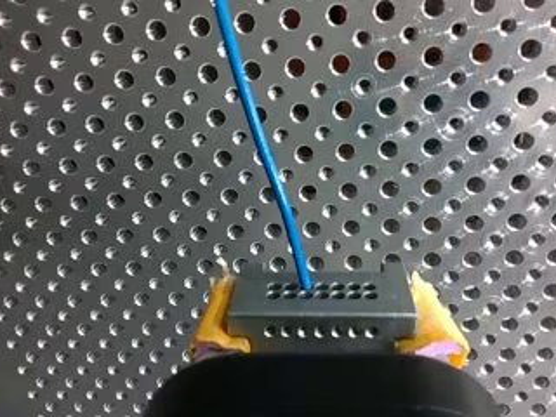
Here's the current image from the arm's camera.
measured depth of the connector seen at (320, 301) (cm): 11.6
measured depth of the surface at (230, 127) (cm): 25.3
measured depth of the surface at (82, 80) (cm): 25.9
measured depth of the surface at (172, 341) (cm): 31.5
